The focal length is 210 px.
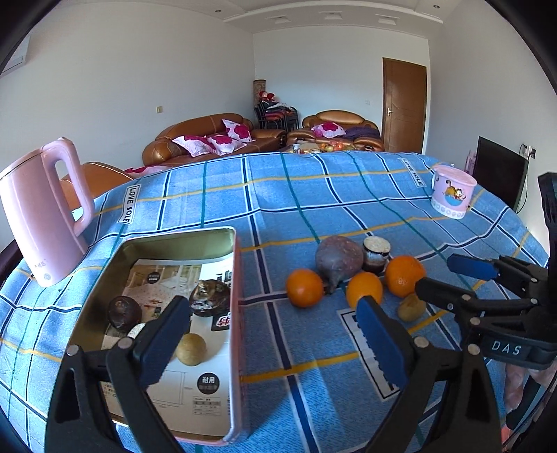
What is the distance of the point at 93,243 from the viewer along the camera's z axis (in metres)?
0.293

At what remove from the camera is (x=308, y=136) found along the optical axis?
301.7cm

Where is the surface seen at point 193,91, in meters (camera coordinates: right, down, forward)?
(-1.147, -2.117, 2.391)

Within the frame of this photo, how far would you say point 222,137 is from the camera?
2378 millimetres

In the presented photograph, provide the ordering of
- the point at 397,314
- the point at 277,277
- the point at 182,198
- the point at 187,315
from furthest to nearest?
the point at 182,198, the point at 277,277, the point at 397,314, the point at 187,315

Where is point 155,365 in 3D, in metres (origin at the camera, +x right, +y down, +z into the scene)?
(-0.045, 0.049, 0.062)

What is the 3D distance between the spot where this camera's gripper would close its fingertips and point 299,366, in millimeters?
67

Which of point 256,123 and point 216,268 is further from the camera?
point 256,123

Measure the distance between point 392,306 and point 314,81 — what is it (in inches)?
173.27

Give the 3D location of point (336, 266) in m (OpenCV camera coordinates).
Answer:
(0.060, 0.026, 0.193)

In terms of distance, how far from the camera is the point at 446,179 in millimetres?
288

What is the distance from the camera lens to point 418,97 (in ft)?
8.637

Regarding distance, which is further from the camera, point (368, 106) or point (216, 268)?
point (368, 106)

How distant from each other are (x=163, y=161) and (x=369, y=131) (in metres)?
3.052

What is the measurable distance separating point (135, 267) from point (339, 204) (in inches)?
12.76

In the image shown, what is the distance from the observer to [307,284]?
0.182 metres

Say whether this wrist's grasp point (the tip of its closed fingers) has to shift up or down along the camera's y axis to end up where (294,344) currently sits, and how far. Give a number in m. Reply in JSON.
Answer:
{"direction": "down", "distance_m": 0.051}

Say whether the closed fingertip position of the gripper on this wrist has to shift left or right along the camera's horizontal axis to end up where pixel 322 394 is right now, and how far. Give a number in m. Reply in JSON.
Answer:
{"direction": "right", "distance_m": 0.035}

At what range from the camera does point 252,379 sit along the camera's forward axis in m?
0.136

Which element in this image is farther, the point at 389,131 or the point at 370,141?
the point at 389,131

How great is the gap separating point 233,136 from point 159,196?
2.682 m

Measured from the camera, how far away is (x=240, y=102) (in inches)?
132.18

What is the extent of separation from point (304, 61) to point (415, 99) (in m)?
2.261

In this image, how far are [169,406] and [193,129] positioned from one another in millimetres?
2864

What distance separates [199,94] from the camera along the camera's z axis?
2.512 m

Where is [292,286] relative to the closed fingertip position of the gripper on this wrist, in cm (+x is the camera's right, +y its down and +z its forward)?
(1.8, 0.8, 5.3)

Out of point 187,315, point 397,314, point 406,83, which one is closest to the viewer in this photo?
point 187,315
